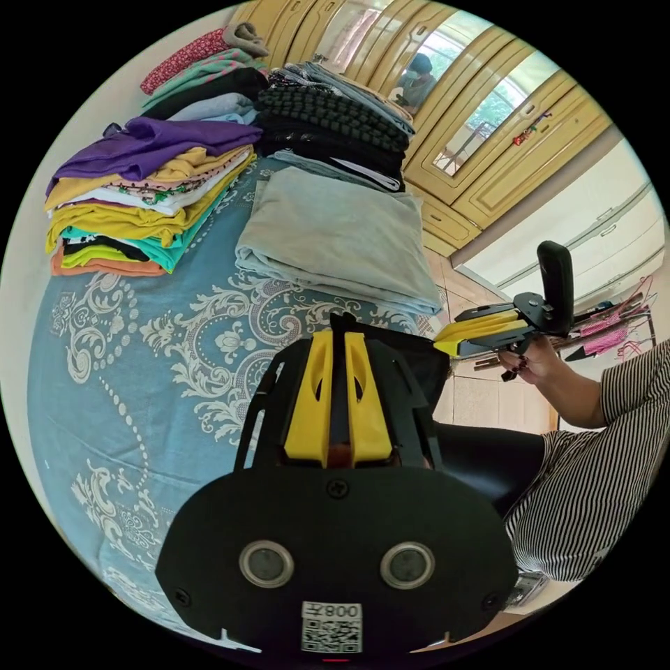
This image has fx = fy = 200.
The surface at (279, 176) has a depth from the camera of 344 millimetres.
A string stretched from the surface at (222, 268) to the surface at (226, 435) would measure 316 millimetres.
Of the surface at (269, 353) and the surface at (411, 227), the camera is farther from the surface at (411, 227).
The depth of the surface at (395, 320) is 425 millimetres.
In the comparison between the surface at (357, 285) and the surface at (226, 435), the closer to the camera is the surface at (226, 435).
